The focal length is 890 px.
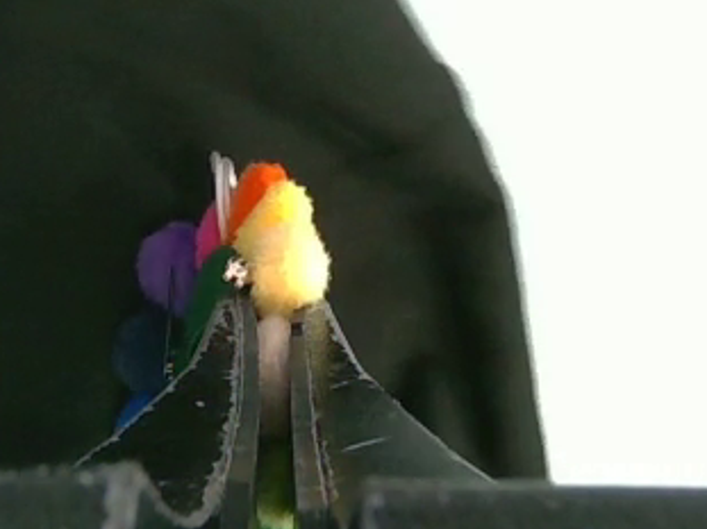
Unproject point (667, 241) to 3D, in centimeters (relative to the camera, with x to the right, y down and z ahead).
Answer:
(10.3, -0.8, 30.2)

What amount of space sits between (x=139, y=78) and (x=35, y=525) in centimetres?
14.6

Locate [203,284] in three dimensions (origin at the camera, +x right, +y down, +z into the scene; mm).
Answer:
(-25, 3, 150)

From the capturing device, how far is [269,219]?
0.467 ft

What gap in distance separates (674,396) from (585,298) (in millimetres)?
57

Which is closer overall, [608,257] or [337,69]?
[337,69]

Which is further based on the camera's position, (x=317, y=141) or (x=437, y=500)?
(x=317, y=141)

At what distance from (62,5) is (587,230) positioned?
0.566ft

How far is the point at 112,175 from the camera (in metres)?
0.165

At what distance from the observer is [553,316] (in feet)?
0.848

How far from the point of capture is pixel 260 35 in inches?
7.14

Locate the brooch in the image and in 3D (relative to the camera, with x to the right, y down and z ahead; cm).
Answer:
[280,244], at (-1.2, -0.3, 13.9)

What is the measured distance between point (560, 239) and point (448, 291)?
2.42 inches

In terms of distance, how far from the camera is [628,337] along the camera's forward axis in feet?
0.934

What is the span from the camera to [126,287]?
0.165m

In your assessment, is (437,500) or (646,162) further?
(646,162)

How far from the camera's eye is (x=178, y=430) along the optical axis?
0.089 meters

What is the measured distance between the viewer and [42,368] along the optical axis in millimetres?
154
